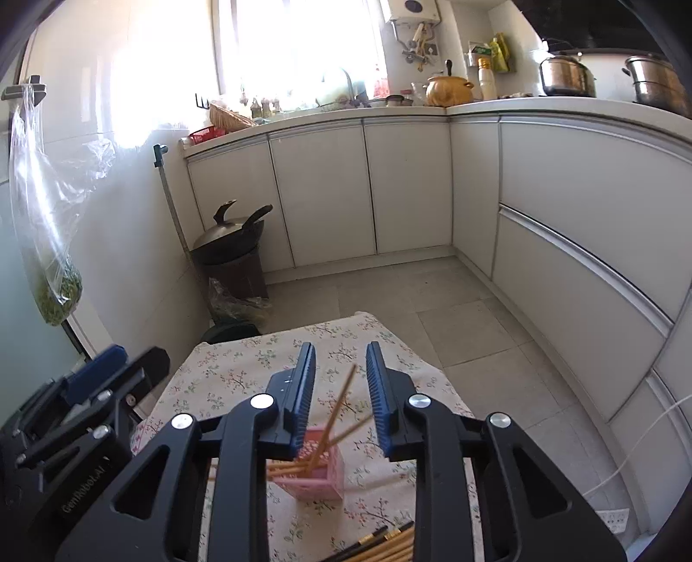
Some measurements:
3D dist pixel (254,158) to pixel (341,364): 952 mm
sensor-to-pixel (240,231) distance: 876 mm
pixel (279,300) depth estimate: 1246 mm
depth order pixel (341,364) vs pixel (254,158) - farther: pixel (254,158)
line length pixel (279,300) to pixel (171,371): 621 mm
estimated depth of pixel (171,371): 740 mm
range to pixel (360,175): 1101 mm
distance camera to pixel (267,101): 1357 mm
